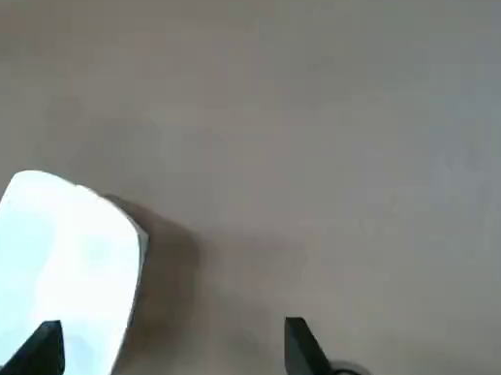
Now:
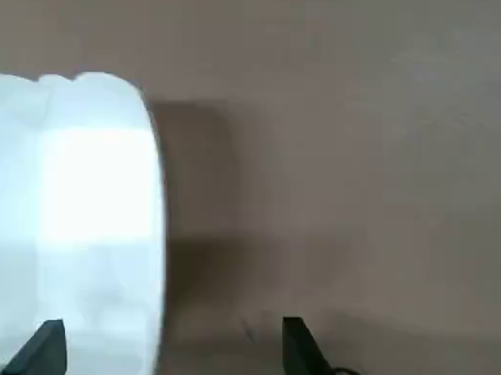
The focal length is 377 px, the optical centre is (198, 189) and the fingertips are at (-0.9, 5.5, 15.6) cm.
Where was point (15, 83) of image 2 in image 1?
[60, 183]
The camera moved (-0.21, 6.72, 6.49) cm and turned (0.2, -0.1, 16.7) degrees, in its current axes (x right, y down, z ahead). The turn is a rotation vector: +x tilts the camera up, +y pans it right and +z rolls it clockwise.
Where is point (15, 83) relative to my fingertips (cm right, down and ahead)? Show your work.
In image 1: (60, 183)
Lens distortion: small
With the camera's turn undone = (60, 183) rotated by (-0.2, 0.1, -16.7) degrees = (65, 224)
Parallax in y = 224 − 83 = 141 px
Pixels from centre = 224 − 189 = 35 px
Depth = (focal length × move down − pixels from centre × move ahead) / parallax = (377 × 6.72 − 35 × 6.49) / 141 = (2533.44 − 227.15) / 141 = 2306.29 / 141 = 16.4 cm
Right of the camera = (x − centre x) × depth / focal length = (15 − 198) × 16.4 / 377 = -8.0 cm
Down from the camera = (y − centre y) × depth / focal length = (83 − 189) × 16.4 / 377 = -4.6 cm
Offset = (right, down, depth) − fingertips = (-8.0, -4.6, 16.4) − (-0.9, 5.5, 15.6) = (-7.1, -10.1, 0.8) cm
Is that point where the fingertips would close? no
